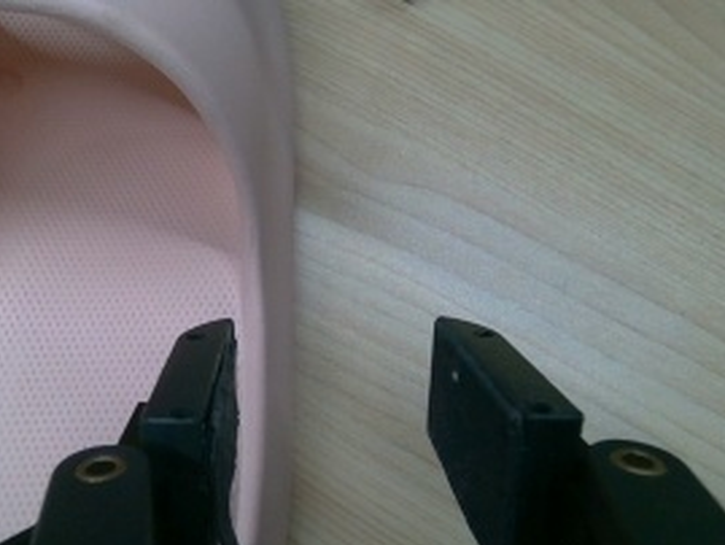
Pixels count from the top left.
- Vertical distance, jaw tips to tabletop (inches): 2.3
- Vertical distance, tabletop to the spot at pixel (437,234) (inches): 0.0
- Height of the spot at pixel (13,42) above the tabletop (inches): 0.8
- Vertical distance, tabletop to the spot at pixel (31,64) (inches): 0.7
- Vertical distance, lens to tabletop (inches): 6.7
